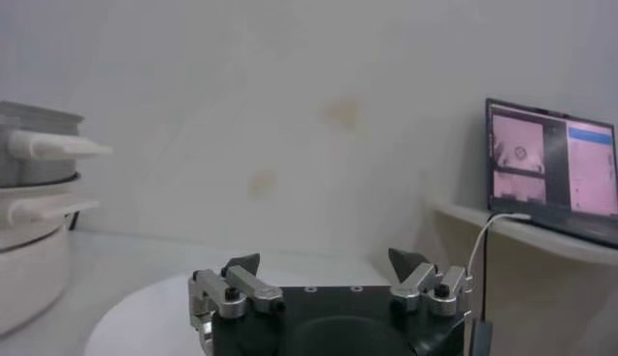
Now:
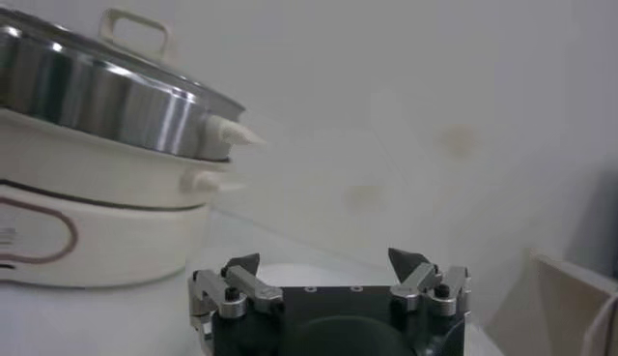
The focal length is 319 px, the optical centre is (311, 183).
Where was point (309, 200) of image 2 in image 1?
[206, 199]
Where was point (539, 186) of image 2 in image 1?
[420, 141]
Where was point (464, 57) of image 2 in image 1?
[331, 28]
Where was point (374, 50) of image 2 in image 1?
[241, 32]
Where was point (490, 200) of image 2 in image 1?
[381, 163]
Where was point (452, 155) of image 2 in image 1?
[339, 126]
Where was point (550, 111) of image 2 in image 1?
[417, 70]
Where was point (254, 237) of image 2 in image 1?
[150, 252]
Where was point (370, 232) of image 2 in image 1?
[276, 218]
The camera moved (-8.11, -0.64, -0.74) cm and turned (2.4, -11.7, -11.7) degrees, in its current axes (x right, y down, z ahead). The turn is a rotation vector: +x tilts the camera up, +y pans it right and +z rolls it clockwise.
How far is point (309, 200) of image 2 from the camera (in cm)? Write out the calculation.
Match in image 1: (206, 199)
Lens distortion: small
Without the rotation = (206, 199) rotated by (-2.4, 11.7, 11.7) degrees = (272, 197)
Parallax in x = 272 - 309 = -37 px
Pixels from centre = 272 - 311 = -39 px
Depth = (focal length · move right - pixels from centre · move ahead) / parallax = (319 · (-8.11) - (-39) · (-0.74)) / (-37) = (-2587.09 - 28.86) / (-37) = -2615.95 / (-37) = 70.7 cm
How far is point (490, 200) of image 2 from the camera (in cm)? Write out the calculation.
Match in image 1: (381, 163)
Lens distortion: small
Without the rotation = (381, 163) rotated by (-2.4, 11.7, 11.7) degrees = (454, 198)
Parallax in x = 454 - 490 = -36 px
Pixels from centre = 454 - 311 = 143 px
Depth = (focal length · move right - pixels from centre · move ahead) / parallax = (319 · (-8.11) - 143 · (-0.74)) / (-36) = (-2587.09 - (-105.82)) / (-36) = -2481.27 / (-36) = 68.9 cm
